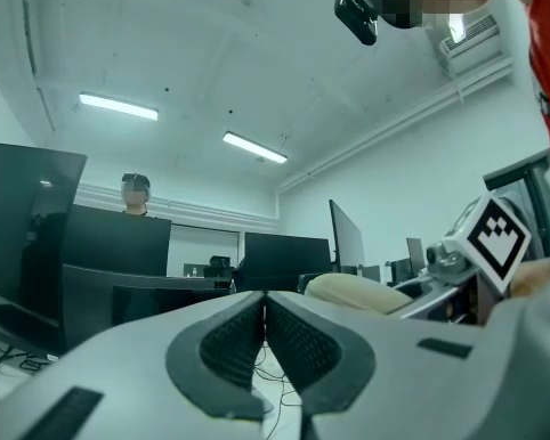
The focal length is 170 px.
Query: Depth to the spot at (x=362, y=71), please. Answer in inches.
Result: 69 in.
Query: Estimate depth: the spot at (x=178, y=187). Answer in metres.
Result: 3.01 m.
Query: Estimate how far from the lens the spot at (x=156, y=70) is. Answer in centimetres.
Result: 153 cm.
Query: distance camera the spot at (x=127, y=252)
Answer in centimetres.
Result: 49 cm.
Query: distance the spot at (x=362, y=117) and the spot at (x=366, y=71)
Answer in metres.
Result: 0.86 m.
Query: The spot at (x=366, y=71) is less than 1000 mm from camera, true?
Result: No.
